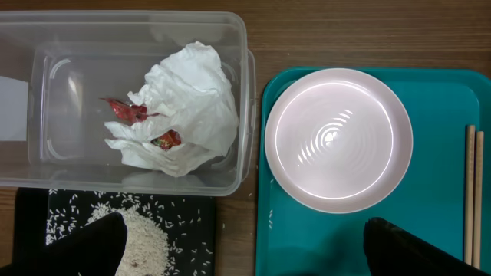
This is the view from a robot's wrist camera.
What's the distance from the claw tips to the white plate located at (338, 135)? Tell me briefly.
Answer:
Estimated at 270 millimetres.
Are my fingertips within 600 millimetres of the white napkin located at (185, 93)?
Answer:
Yes
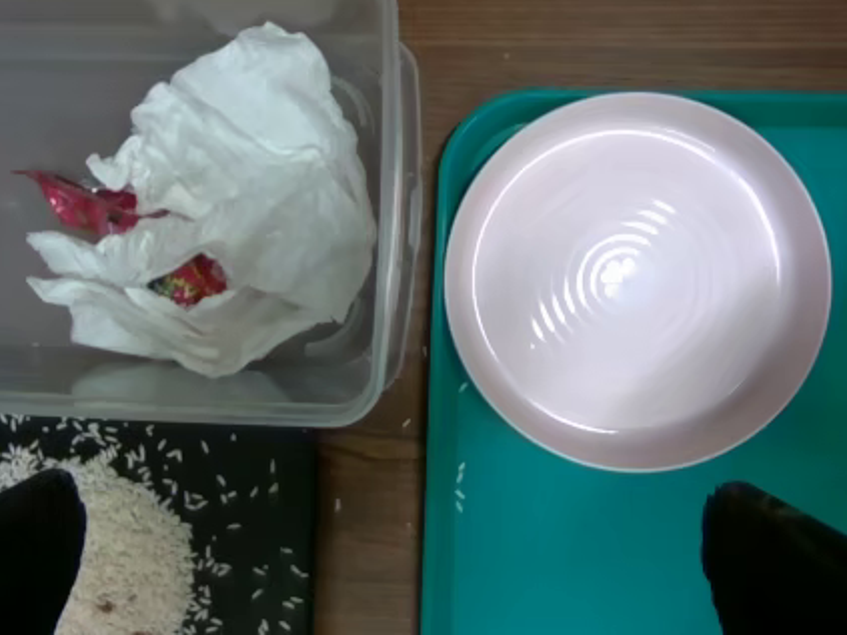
What's the distance from the claw tips to the white plate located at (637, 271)? Tell me briefly.
Answer:
Estimated at 270 millimetres.
Are my fingertips within 400 millimetres of the white napkin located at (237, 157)?
Answer:
Yes
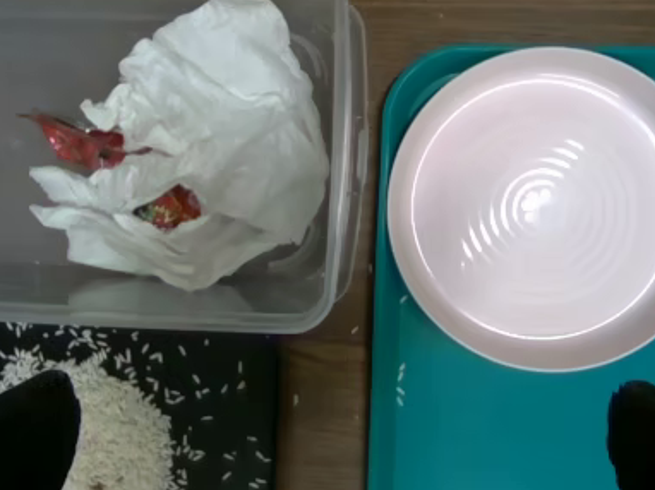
What's the distance from the claw tips to the white napkin located at (210, 103)? Tell me briefly.
Answer:
Estimated at 259 millimetres.
Are my fingertips within 160 millimetres of the white plate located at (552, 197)?
Answer:
No
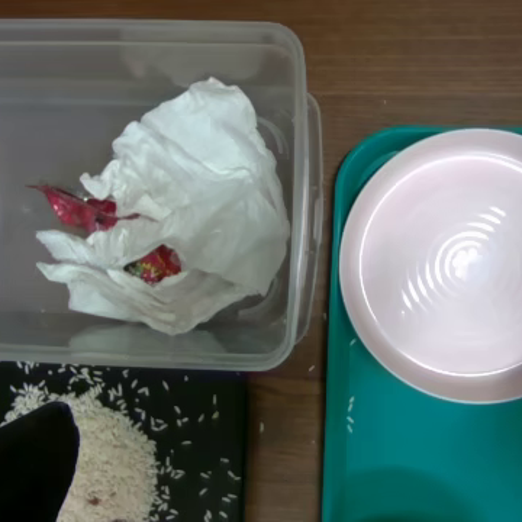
What's the distance from the claw tips to the white plate located at (479, 255)? Tell me briefly.
Answer:
Estimated at 270 millimetres.
Are my fingertips within 500 millimetres of the white napkin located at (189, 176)?
Answer:
Yes
